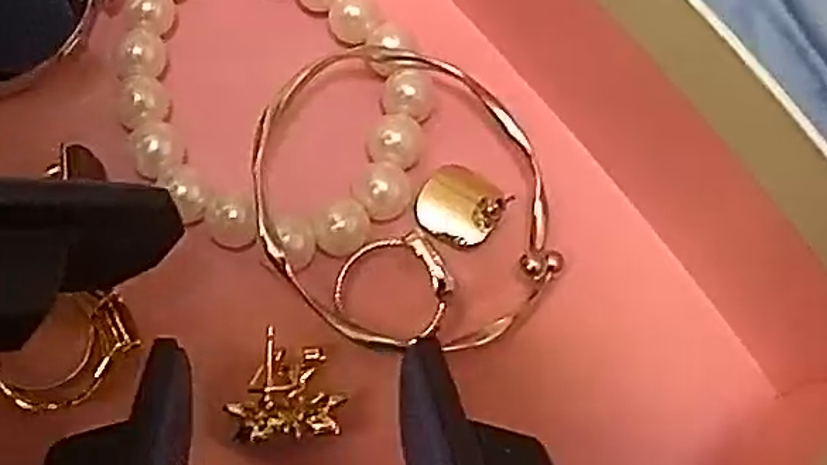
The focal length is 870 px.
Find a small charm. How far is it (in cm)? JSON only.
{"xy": [280, 402], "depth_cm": 13.2}
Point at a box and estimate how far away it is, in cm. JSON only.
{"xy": [735, 338], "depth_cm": 14.0}
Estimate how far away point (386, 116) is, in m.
0.149
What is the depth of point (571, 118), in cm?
15.0
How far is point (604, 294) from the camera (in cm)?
14.3
